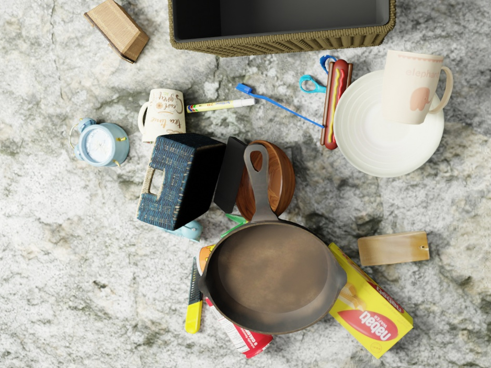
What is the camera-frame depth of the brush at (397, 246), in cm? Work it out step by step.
Opposite edges: (359, 252), (428, 245)
Real size parallel to the image plane ~ 12.2 cm
Apparent size = sqrt((428 - 359)**2 + (252 - 245)**2) = 69 px
Focal length ~ 480 px
Depth = focal length * real size / apparent size = 480 * 12.2 / 69 = 84.9 cm
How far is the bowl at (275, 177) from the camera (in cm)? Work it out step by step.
Opposite edges: (250, 142), (250, 220)
Real size parallel to the image plane ~ 14.0 cm
Apparent size = 220 - 142 = 78 px
Depth = focal length * real size / apparent size = 480 * 14.0 / 78 = 86.2 cm
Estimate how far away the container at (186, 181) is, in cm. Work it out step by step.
Opposite edges: (191, 132), (166, 229)
Real size parallel to the image plane ~ 17.5 cm
Apparent size = sqrt((191 - 166)**2 + (229 - 132)**2) = 100 px
Depth = focal length * real size / apparent size = 480 * 17.5 / 100 = 84.0 cm
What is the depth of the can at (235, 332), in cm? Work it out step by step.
Opposite edges: (205, 299), (272, 339)
Real size parallel to the image plane ~ 14.7 cm
Apparent size = sqrt((272 - 205)**2 + (339 - 299)**2) = 78 px
Depth = focal length * real size / apparent size = 480 * 14.7 / 78 = 90.5 cm
